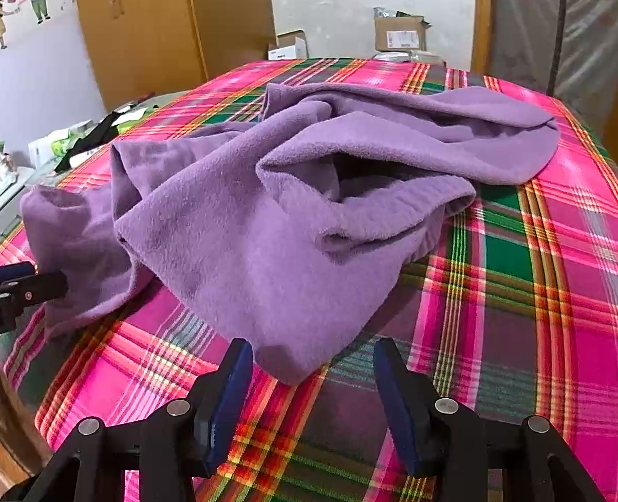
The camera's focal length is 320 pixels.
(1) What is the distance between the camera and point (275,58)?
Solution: around 131.2 cm
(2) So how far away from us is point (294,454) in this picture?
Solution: around 11.9 cm
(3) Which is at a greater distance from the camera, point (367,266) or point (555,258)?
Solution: point (555,258)
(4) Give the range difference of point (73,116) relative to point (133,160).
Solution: around 103.8 cm
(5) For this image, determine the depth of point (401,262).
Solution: around 13.9 cm
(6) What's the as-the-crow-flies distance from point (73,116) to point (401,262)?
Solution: around 184.9 cm
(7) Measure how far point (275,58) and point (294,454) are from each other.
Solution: around 156.9 cm
